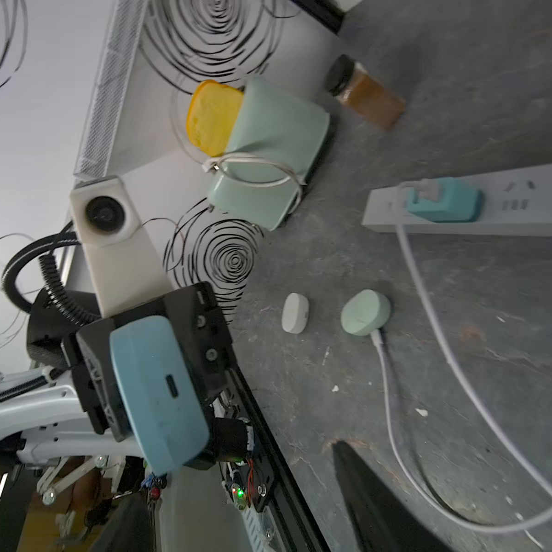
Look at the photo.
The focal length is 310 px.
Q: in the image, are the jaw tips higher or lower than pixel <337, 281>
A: lower
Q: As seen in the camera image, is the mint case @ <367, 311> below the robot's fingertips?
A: no
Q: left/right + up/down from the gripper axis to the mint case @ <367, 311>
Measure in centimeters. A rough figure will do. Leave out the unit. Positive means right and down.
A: [14, 11]
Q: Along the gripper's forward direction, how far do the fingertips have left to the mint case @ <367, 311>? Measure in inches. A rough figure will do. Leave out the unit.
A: 10
